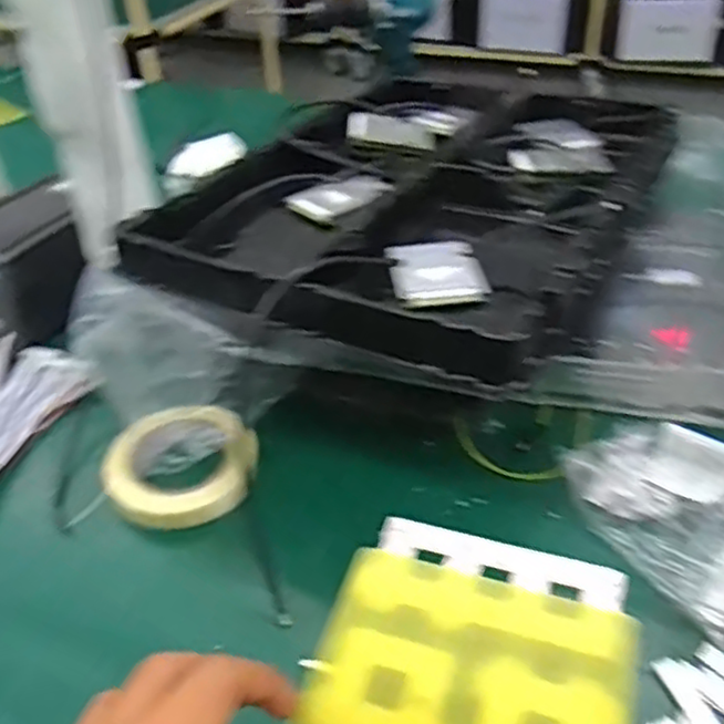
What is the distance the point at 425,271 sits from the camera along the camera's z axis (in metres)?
0.582

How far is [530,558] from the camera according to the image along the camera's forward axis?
1.308 ft

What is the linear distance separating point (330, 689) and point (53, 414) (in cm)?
43.7

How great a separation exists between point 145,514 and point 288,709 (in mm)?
290

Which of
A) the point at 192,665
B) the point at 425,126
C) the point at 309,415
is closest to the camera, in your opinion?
the point at 192,665

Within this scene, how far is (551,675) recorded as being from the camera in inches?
13.66

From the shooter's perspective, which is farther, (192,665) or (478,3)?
(478,3)

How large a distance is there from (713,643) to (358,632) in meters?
0.268

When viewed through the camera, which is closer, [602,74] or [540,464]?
[540,464]

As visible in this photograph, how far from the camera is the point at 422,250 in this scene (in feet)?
2.008

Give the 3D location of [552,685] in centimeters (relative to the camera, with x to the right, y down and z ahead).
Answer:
(8.5, 14.4, 34.3)

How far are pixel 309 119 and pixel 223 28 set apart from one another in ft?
5.986

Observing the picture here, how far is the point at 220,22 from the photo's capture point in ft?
7.955

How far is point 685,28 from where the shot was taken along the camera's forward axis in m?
2.408

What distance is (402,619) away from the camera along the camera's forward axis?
0.371 metres

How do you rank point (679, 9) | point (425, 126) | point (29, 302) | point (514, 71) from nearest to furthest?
point (29, 302) → point (425, 126) → point (679, 9) → point (514, 71)

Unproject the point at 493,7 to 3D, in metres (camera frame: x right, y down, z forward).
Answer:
(0.448, -1.212, 2.633)

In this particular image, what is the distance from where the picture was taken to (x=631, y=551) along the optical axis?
559 millimetres

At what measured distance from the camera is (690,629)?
50.4 centimetres

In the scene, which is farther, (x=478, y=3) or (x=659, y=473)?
(x=478, y=3)

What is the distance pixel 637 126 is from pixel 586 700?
58.4 cm

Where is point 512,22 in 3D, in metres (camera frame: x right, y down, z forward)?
(0.512, -1.157, 2.629)

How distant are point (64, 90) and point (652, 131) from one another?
535mm
